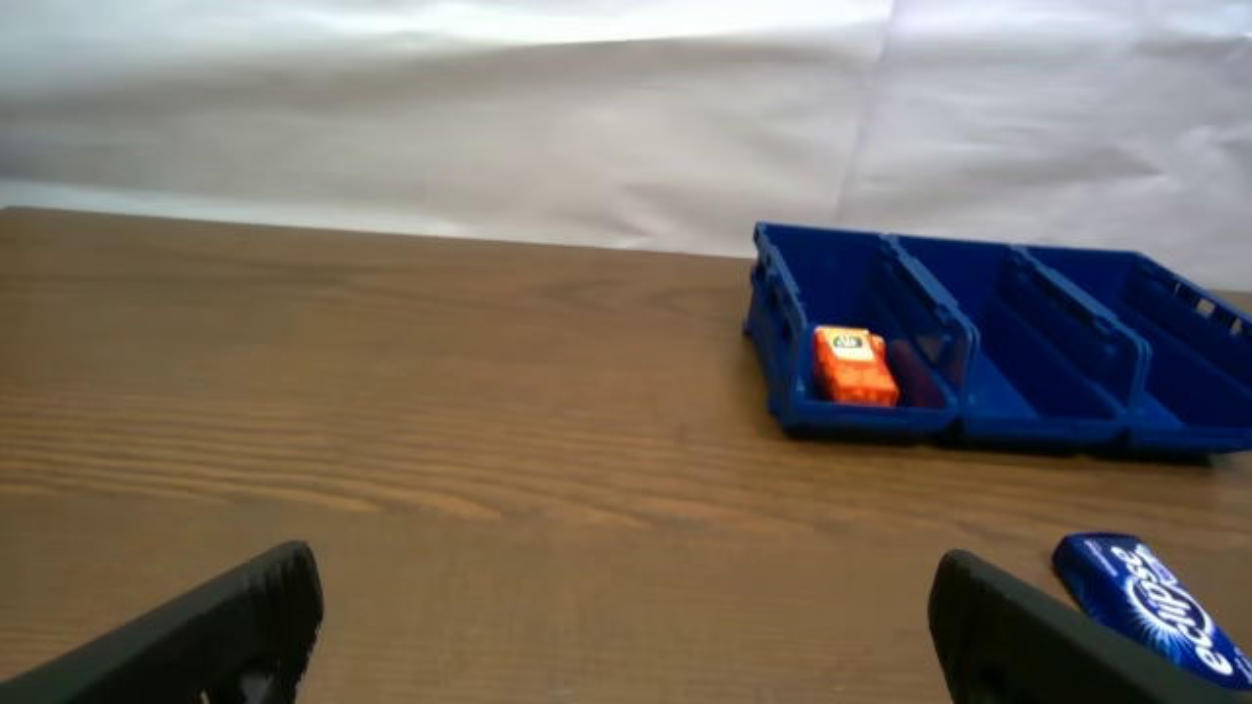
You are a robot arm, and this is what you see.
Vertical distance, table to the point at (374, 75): 140mm.
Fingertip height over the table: 163mm.
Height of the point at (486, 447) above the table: 0mm.
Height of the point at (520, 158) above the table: 79mm.
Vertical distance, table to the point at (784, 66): 175mm.
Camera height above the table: 245mm.
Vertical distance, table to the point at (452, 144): 88mm.
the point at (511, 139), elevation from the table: 96mm.
